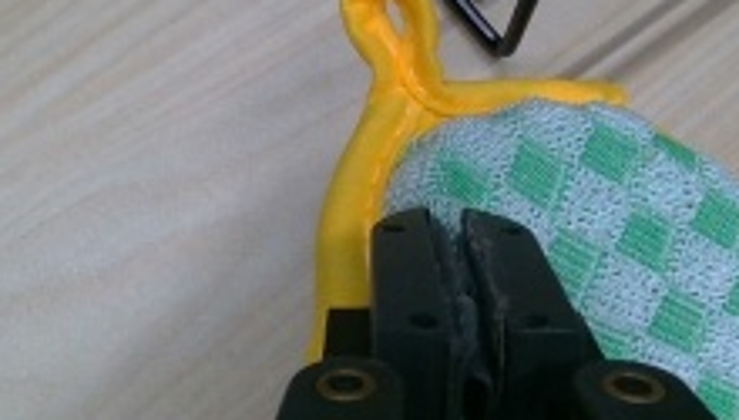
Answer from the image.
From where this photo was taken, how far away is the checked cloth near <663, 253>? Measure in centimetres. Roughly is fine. 13
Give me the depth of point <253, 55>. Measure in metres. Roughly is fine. 0.18
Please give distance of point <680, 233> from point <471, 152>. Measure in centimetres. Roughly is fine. 4
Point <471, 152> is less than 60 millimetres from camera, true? no
